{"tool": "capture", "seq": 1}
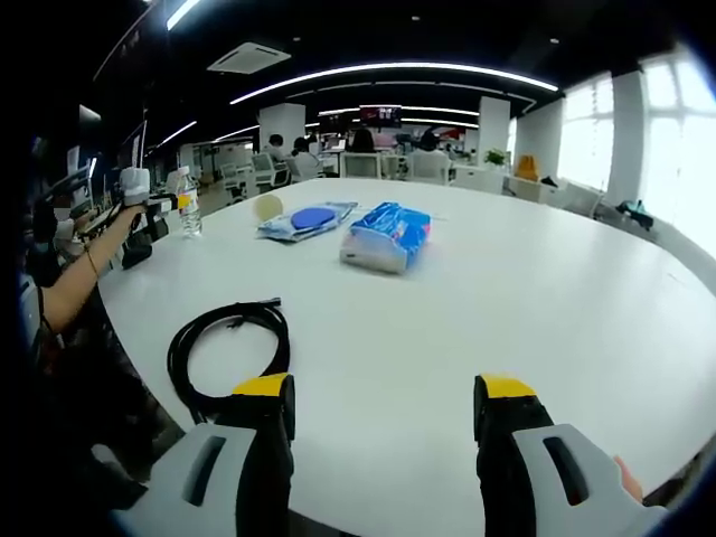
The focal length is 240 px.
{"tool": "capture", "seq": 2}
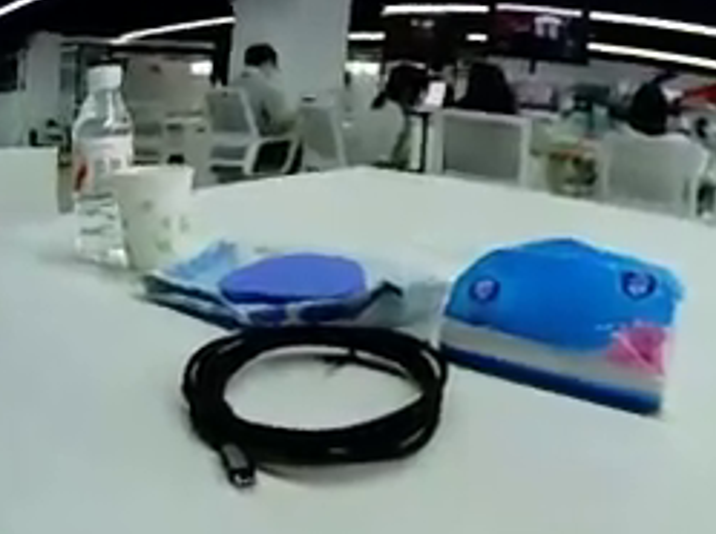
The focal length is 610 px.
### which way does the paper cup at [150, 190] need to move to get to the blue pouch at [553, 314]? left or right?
Right

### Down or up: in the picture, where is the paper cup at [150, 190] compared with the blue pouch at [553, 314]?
Up

